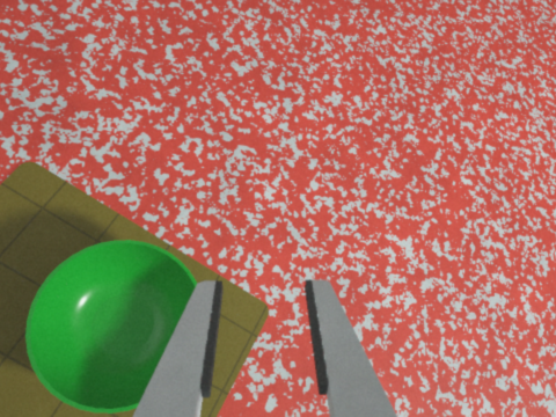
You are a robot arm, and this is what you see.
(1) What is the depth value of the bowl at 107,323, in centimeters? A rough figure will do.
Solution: Somewhere near 35 cm.
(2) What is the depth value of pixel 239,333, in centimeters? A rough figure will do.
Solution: Somewhere near 39 cm.
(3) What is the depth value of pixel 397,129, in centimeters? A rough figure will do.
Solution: Somewhere near 54 cm.
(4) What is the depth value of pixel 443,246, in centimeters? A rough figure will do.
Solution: Somewhere near 50 cm.
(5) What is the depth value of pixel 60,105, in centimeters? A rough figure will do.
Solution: Somewhere near 41 cm.
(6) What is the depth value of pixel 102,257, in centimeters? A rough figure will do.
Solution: Somewhere near 34 cm.
